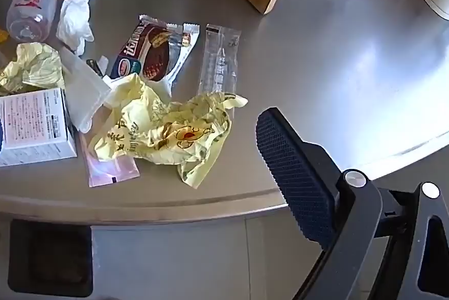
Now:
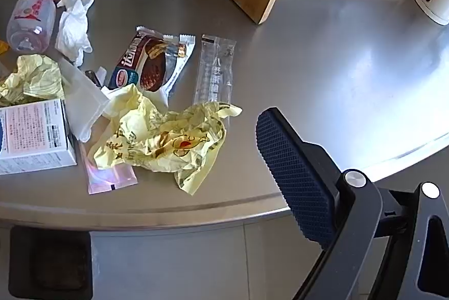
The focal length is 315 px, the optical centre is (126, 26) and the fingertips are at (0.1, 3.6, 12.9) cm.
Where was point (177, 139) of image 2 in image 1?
[180, 131]
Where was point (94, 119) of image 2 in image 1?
[94, 108]
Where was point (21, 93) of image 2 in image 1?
[20, 82]
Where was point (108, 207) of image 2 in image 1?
[108, 201]
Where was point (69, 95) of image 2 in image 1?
[69, 85]
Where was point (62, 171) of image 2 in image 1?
[61, 163]
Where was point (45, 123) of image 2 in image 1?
[44, 113]
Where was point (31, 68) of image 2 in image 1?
[30, 57]
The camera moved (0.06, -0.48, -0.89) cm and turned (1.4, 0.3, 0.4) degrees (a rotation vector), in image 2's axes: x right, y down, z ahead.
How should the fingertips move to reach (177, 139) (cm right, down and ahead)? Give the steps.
Match in image 1: (180, 131)
Lens distortion: small
Without the rotation = (180, 131) rotated by (-1.4, -0.3, -0.4) degrees = (180, 139)
Shift in x = 180 - 177 = 3 px, too small to triangulate
Depth ≈ 28.6 cm
Right of the camera ≈ 4.9 cm
Down from the camera ≈ 10.9 cm
Offset = (right, down, depth) - fingertips = (4.9, 10.9, 28.6) - (0.1, 3.6, 12.9) = (4.8, 7.3, 15.7) cm
Would the fingertips close on that exact spot? no
